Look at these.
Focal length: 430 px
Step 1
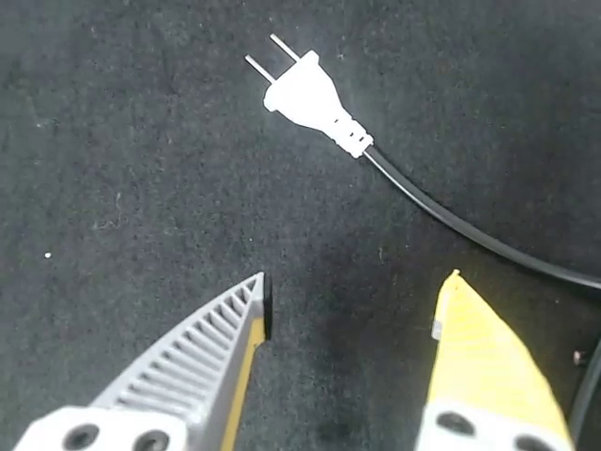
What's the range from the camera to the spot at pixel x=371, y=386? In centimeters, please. 14.4 cm
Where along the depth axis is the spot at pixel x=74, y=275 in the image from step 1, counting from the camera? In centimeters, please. 16.1 cm
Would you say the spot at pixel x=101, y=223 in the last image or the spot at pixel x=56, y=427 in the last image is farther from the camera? the spot at pixel x=101, y=223 in the last image
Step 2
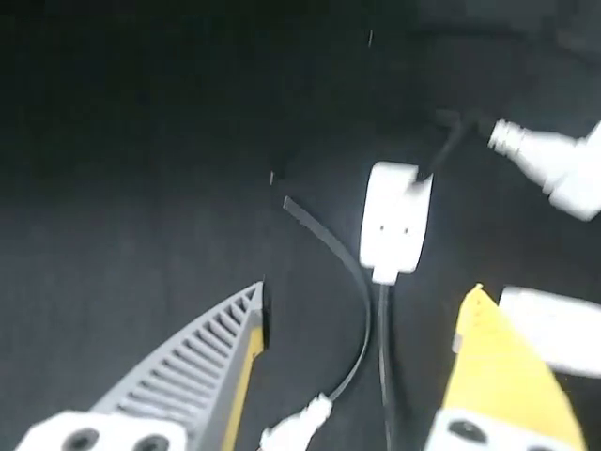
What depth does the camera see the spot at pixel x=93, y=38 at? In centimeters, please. 23.6 cm
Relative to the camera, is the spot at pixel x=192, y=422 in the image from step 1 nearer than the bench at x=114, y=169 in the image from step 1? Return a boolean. true
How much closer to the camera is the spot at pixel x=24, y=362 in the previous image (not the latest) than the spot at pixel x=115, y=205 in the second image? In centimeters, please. 6.9 cm
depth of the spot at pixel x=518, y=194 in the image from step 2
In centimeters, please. 20.9 cm
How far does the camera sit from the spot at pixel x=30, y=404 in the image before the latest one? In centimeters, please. 15.9 cm
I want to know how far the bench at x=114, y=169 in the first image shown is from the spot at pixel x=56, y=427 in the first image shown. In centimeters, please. 11.0 cm
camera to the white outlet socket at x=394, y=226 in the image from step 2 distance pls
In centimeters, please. 21.0 cm
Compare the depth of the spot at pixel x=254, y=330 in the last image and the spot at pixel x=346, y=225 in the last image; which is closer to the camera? the spot at pixel x=254, y=330 in the last image
